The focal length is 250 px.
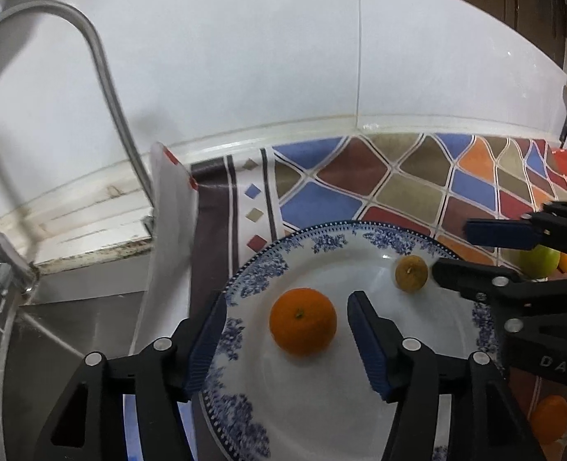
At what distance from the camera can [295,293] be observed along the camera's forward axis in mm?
147

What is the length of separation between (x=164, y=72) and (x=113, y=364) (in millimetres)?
248

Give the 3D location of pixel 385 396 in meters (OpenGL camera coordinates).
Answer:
(0.032, -0.052, -0.062)

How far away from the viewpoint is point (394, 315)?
0.534 ft

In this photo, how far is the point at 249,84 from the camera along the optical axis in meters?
0.226

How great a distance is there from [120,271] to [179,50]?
0.779ft

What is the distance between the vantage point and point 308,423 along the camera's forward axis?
0.384ft

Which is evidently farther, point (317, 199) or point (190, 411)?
point (317, 199)

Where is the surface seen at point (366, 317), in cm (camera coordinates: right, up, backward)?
(3.2, -3.4, -9.1)

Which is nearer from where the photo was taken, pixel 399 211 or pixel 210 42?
pixel 210 42

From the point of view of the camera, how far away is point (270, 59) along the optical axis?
21.1cm

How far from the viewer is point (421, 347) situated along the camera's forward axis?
0.230 feet

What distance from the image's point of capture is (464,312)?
149 mm

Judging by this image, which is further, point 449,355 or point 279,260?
point 279,260

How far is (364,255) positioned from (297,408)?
12.7 centimetres

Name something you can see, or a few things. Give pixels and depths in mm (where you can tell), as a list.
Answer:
- blue-patterned white plate (331, 437): 109 mm
- green fruit (538, 260)
- orange (303, 321): 135 mm
- small fruit (412, 274): 161 mm
- colourful mat (413, 195): 257 mm

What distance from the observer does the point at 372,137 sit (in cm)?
26.8

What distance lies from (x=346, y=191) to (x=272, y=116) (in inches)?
4.56
